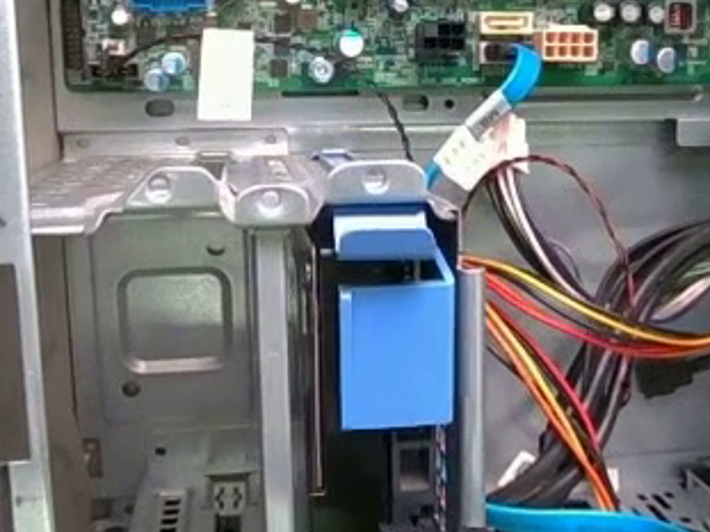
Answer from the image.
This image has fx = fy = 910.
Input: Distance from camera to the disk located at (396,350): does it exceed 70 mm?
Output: yes
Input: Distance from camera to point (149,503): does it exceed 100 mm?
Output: yes
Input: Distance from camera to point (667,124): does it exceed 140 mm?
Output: yes
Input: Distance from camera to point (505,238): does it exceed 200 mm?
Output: yes
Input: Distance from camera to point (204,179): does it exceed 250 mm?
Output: no
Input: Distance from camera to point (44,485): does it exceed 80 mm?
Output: yes
